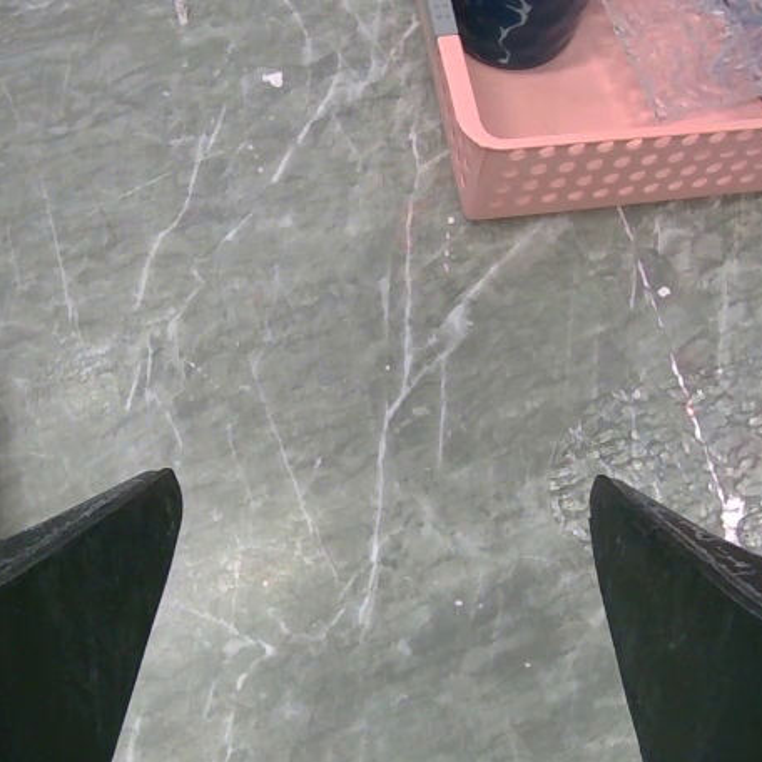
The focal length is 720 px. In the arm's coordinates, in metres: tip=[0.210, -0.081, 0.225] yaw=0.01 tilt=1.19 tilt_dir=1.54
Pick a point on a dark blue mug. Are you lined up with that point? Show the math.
Dark blue mug: pixel (518, 32)
Going straight down, the gripper lands at: (352, 571)
Error right in the image ≈ 0.083 m
Error up in the image ≈ 0.300 m
Image right, in the arm's axes = (cos(yaw), sin(yaw)) = (cos(0.01), sin(0.01)) = (1.000, 0.010)
Image up, in the arm's axes = (-sin(yaw), cos(yaw)) = (-0.010, 1.000)
Move = error right × image right + error up × image up = 0.083 × (1.000, 0.010) + 0.300 × (-0.010, 1.000) = (0.080, 0.301) m
New position = tip + move = (0.210, -0.081) + (0.080, 0.301) = (0.290, 0.220) m
Distance to move = √(0.080² + 0.301²) = 0.311 m
Lined up (within 0.02 m)? 0.311 ≥ 0.02, so no
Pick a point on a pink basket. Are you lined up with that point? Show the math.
Pink basket: pixel (557, 142)
Going straight down, the gripper lands at: (352, 571)
Error right in the image ≈ 0.086 m
Error up in the image ≈ 0.189 m
Image right, in the arm's axes = (cos(yaw), sin(yaw)) = (cos(0.01), sin(0.01)) = (1.000, 0.010)
Image up, in the arm's axes = (-sin(yaw), cos(yaw)) = (-0.010, 1.000)
Move = error right × image right + error up × image up = 0.086 × (1.000, 0.010) + 0.189 × (-0.010, 1.000) = (0.084, 0.190) m
New position = tip + move = (0.210, -0.081) + (0.084, 0.190) = (0.294, 0.109) m
Distance to move = √(0.084² + 0.190²) = 0.208 m
Lined up (within 0.02 m)? 0.208 ≥ 0.02, so no
